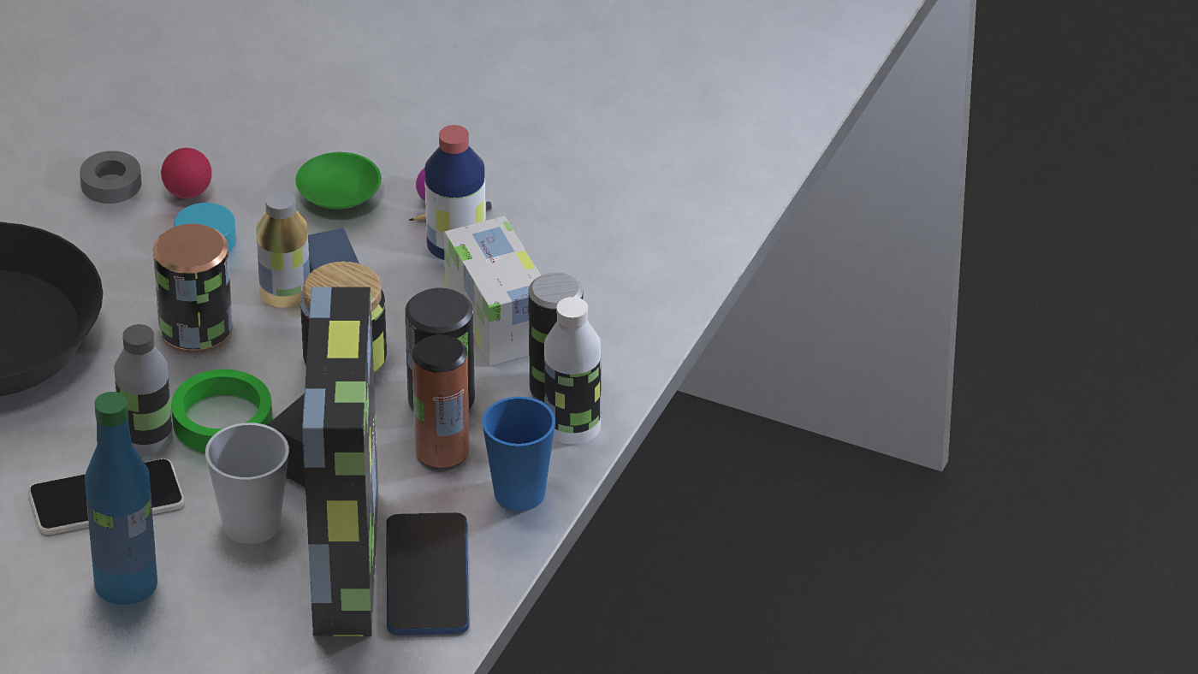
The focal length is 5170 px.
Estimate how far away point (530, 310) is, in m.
5.02
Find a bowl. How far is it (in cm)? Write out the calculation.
Position in the image: (338, 180)
Edges: (295, 180), (381, 180)
Size in the image = 381 − 295 = 86 px
Actual size ≈ 8.8 cm
Distance from the camera = focal length × actual size ÷ size in the image = 5170 × 8.8 ÷ 86 = 529.0 cm
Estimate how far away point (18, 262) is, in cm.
522.8
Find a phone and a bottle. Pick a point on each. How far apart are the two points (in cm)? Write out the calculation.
Phone: pixel (427, 574), depth ≈ 489.7 cm
Bottle: pixel (453, 187), depth ≈ 518.4 cm
Offset across the image ≈ 37.5 cm
Depth offset = 518.4 − 489.7 = 28.7 cm
Distance = √(offset across the image² + depth offset²) = √(37.5² + 28.7²) = 47.2 cm
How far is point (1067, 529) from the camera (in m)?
6.10
